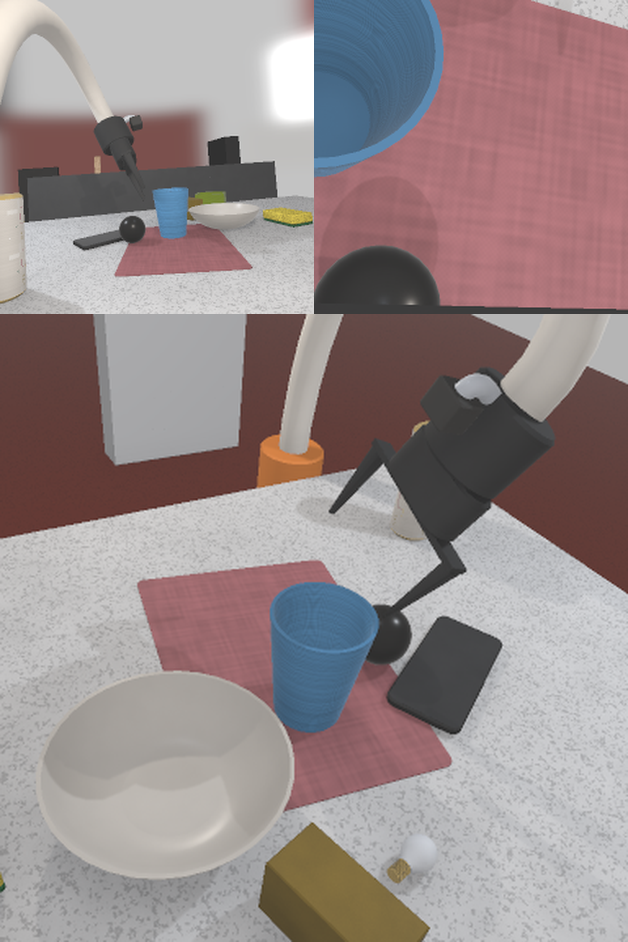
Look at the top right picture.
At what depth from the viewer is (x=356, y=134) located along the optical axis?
0.799ft

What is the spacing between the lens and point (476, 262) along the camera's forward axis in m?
0.26

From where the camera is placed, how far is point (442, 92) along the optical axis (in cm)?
26.7

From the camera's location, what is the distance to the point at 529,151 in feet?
0.91

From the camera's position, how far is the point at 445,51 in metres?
0.27

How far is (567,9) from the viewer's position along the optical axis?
308 millimetres

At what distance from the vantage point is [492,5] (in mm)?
289

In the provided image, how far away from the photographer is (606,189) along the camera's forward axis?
0.947 feet
